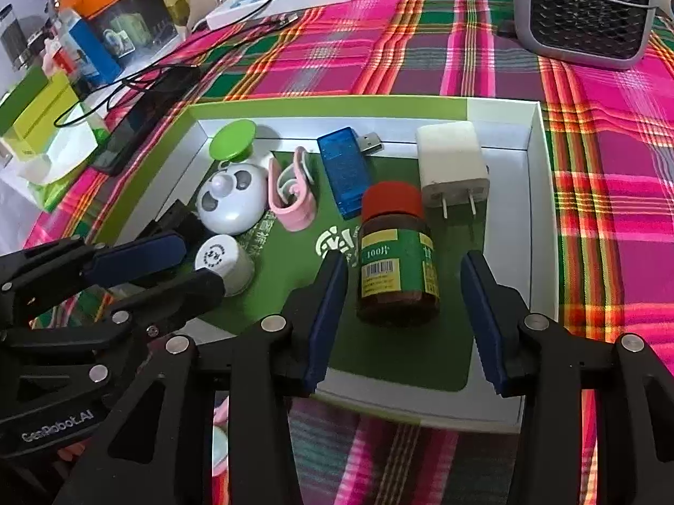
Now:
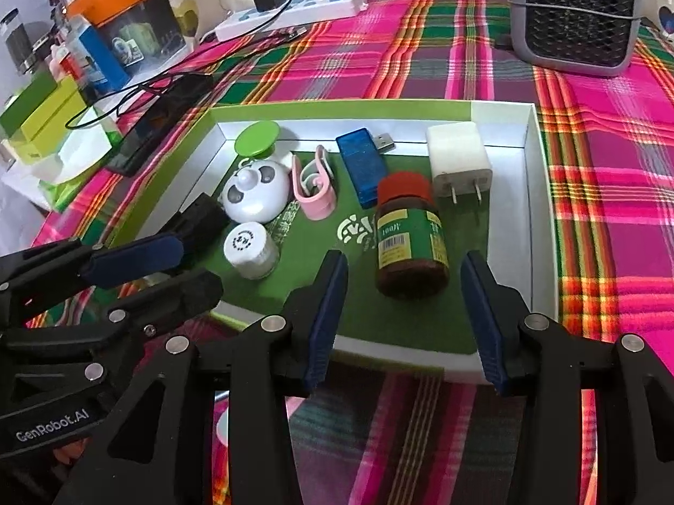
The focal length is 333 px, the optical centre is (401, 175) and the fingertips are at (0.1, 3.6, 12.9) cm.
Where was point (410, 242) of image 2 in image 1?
[400, 271]
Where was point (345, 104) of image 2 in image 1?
[331, 100]
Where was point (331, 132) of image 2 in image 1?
[314, 131]
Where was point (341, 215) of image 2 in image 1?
[321, 227]
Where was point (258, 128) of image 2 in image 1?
[235, 128]
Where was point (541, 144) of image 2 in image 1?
[546, 146]
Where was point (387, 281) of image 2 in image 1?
[371, 312]
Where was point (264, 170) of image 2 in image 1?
[240, 175]
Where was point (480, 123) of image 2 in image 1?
[476, 122]
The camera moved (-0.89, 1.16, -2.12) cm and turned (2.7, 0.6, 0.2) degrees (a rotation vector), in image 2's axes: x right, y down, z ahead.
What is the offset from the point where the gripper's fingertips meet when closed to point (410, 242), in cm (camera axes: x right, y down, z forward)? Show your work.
In image 1: (400, 271)
Lens distortion: small
With the camera's turn undone = (400, 271) rotated by (-2.7, -0.6, -0.2) degrees = (397, 288)
Parallax in y = 288 - 242 = 46 px
Pixels from centre = 288 - 175 = 113 px
Depth = (focal length * move down - pixels from centre * move ahead) / parallax = (333 * 1.16 - 113 * (-2.12)) / 46 = (386.28 - (-239.56)) / 46 = 625.84 / 46 = 13.6 cm
Right of the camera = (x - centre x) * depth / focal length = (410 - 401) * 13.6 / 333 = 0.4 cm
Down from the camera = (y - centre y) * depth / focal length = (242 - 175) * 13.6 / 333 = 2.7 cm
From the fingertips = (right, down, depth) - fingertips = (0.4, 2.7, 13.6) - (0.1, 3.6, 12.9) = (0.3, -0.9, 0.7) cm
Between the fingers? maybe
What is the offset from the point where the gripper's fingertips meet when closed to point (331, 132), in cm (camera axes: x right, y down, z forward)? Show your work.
In image 1: (314, 131)
Lens distortion: too large to triangulate
Depth ~ 22.4 cm
Right of the camera = (x - centre x) * depth / focal length = (331 - 401) * 22.4 / 333 = -4.7 cm
Down from the camera = (y - centre y) * depth / focal length = (132 - 175) * 22.4 / 333 = -2.9 cm
From the fingertips = (right, down, depth) - fingertips = (-4.7, -2.9, 22.4) - (0.1, 3.6, 12.9) = (-4.8, -6.5, 9.5) cm
Between the fingers? no
